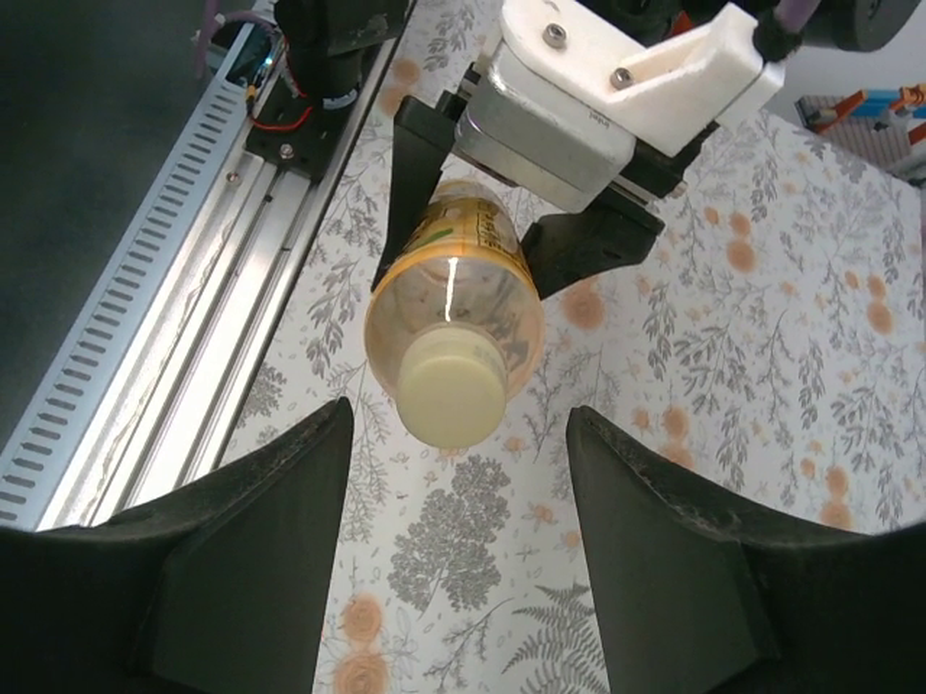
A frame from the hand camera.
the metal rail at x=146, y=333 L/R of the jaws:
left
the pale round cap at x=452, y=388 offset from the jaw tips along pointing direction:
0.6cm
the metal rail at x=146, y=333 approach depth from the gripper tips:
19.9cm
